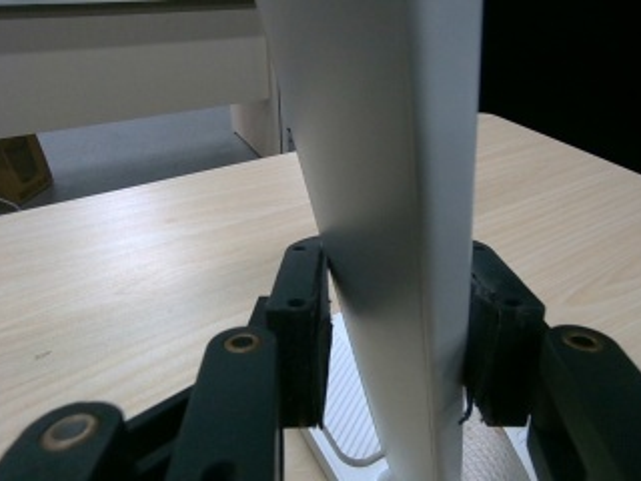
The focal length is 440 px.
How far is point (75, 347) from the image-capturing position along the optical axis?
29.1 centimetres

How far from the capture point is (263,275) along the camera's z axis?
1.144 ft

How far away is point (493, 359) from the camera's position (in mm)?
73

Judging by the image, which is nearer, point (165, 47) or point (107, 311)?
point (107, 311)

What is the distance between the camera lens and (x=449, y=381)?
0.08 m

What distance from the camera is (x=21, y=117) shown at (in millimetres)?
1402

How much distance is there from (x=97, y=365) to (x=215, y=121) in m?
2.32

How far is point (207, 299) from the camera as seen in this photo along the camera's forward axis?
327mm

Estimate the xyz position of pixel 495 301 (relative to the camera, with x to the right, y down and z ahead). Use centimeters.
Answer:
(3.1, 1.1, 7.4)

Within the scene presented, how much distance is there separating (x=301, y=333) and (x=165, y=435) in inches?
0.99

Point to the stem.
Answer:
(397, 181)

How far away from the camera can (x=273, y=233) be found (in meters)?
0.40

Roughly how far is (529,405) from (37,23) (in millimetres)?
1601

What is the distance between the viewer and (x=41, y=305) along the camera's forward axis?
0.32 metres

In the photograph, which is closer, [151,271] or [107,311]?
[107,311]

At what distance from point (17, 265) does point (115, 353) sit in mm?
144

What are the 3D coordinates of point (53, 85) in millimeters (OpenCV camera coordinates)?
(-819, -478, 1386)

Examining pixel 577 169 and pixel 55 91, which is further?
pixel 55 91
